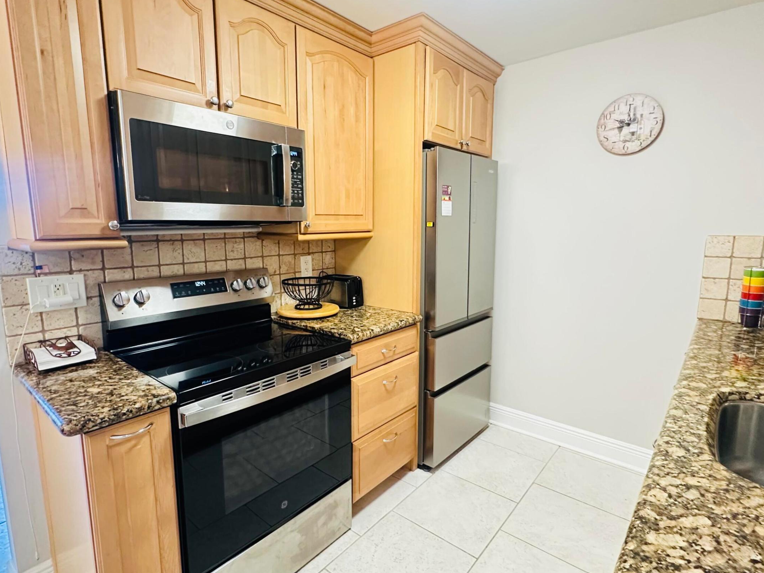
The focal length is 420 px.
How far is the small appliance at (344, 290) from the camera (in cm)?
251.0
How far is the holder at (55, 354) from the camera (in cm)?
147.4
